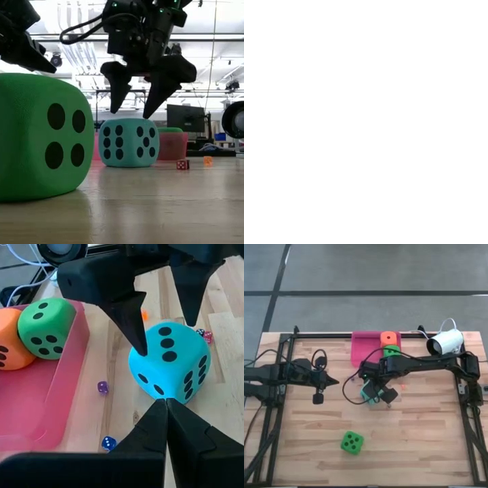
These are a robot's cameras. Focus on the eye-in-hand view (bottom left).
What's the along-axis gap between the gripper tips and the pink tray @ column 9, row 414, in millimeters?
Still 192 millimeters.
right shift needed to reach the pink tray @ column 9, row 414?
no
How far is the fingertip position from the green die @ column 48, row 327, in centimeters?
29.2 centimeters in a straight line.
